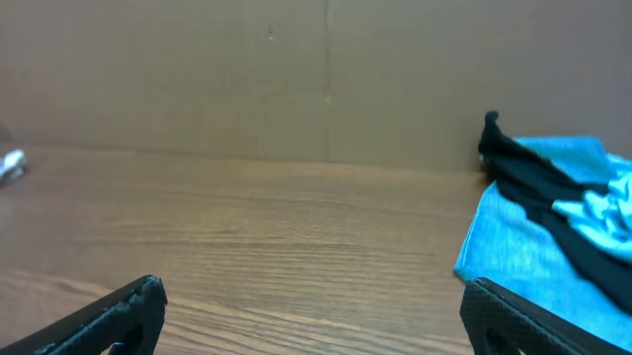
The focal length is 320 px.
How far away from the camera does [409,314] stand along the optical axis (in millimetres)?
308

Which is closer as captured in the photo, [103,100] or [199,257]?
[199,257]

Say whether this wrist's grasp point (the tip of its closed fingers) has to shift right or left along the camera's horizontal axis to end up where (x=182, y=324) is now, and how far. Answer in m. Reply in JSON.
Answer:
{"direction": "left", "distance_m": 0.124}

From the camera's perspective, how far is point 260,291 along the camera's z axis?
0.340 metres

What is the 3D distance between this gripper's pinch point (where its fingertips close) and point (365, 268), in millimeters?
288

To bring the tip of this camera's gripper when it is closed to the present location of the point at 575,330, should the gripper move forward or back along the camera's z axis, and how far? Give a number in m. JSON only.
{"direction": "back", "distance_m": 0.033}

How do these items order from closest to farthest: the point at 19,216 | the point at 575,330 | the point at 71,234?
the point at 575,330, the point at 71,234, the point at 19,216

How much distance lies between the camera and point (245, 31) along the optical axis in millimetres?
567

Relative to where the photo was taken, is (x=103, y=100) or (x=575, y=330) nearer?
(x=575, y=330)

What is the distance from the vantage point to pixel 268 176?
23.45 inches

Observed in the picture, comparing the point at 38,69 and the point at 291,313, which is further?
the point at 38,69

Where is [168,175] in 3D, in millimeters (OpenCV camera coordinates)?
(-274, -2, 605)

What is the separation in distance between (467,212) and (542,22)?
307mm

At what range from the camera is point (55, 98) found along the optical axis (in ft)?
2.358

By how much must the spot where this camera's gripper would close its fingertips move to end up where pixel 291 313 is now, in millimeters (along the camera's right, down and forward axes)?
(-21, 99, 217)

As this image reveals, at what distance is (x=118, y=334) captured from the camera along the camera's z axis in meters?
0.073

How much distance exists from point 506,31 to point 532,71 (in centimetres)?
7.9

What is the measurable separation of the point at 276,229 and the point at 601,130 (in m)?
0.547

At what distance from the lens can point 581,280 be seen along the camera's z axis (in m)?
0.316

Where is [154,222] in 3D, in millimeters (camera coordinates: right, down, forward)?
(-230, 67, 462)

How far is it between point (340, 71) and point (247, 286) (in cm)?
39.3

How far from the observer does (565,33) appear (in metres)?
0.474

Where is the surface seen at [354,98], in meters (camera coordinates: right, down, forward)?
(0.074, -0.141, 0.579)

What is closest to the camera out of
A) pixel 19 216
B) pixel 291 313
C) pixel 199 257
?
pixel 291 313

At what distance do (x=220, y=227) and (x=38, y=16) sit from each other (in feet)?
2.006

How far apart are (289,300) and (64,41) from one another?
0.712 metres

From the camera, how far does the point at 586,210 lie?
0.394 metres
